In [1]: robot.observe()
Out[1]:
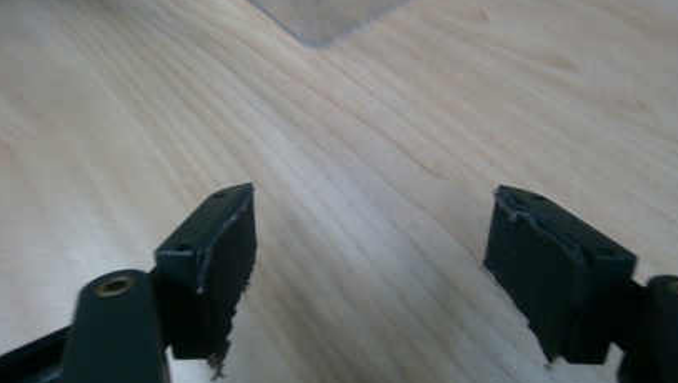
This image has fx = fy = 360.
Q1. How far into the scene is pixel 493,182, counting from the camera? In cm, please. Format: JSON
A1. {"answer_cm": 13.9}

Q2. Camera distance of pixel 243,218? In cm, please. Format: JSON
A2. {"answer_cm": 8.8}

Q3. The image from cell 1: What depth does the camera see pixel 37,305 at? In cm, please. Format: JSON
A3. {"answer_cm": 11.4}

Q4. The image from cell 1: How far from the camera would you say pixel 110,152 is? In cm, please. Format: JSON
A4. {"answer_cm": 14.4}

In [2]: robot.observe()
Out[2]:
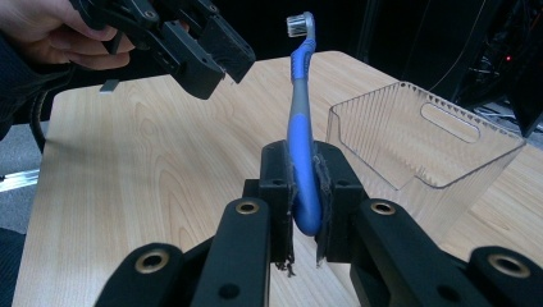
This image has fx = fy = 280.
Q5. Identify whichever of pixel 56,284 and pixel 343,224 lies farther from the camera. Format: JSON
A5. {"answer": "pixel 56,284"}

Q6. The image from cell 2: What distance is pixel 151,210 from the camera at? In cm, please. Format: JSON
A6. {"answer_cm": 27.5}

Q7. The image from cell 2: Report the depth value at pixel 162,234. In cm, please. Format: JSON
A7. {"answer_cm": 25.3}

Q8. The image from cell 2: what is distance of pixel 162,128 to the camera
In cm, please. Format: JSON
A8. {"answer_cm": 39.0}

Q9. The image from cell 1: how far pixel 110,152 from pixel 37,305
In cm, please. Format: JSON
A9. {"answer_cm": 6.0}

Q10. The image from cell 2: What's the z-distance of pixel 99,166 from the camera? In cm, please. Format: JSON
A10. {"answer_cm": 32.2}

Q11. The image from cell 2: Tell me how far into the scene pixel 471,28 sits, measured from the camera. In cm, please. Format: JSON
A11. {"answer_cm": 118.3}

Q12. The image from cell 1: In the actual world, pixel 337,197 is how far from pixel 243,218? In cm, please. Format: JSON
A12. {"answer_cm": 5.2}

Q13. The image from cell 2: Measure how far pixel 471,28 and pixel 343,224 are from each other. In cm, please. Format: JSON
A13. {"answer_cm": 149.6}

